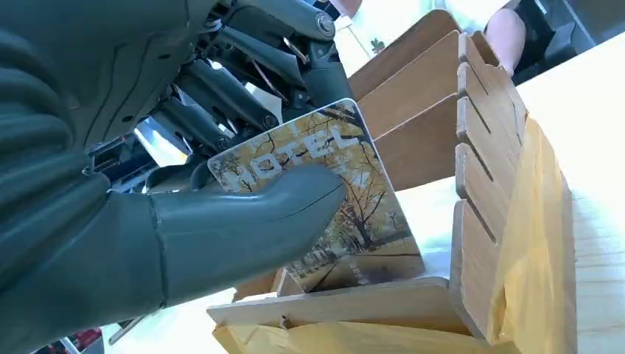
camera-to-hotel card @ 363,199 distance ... 108 mm.
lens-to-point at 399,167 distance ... 163 mm.
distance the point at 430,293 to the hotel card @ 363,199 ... 36 mm.
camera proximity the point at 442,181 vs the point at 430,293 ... The point at 430,293.
